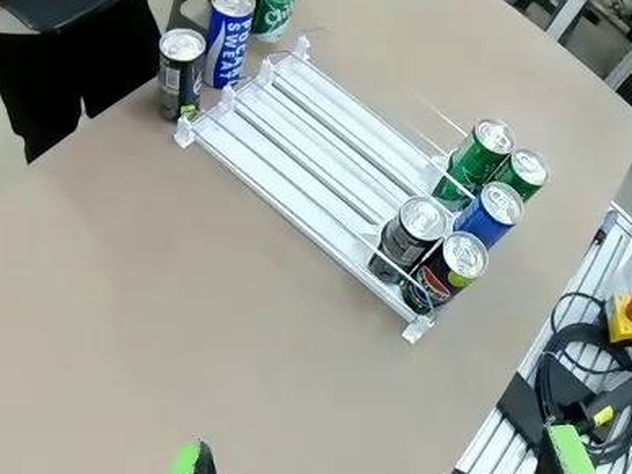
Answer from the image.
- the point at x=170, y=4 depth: 202.0 centimeters.
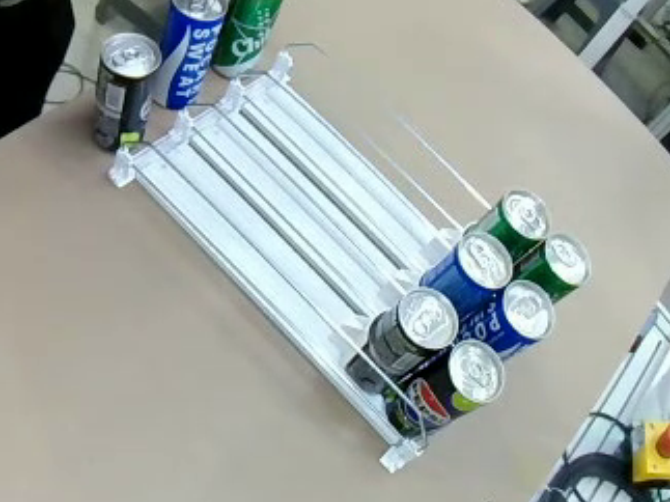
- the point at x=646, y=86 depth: 280.9 centimeters.
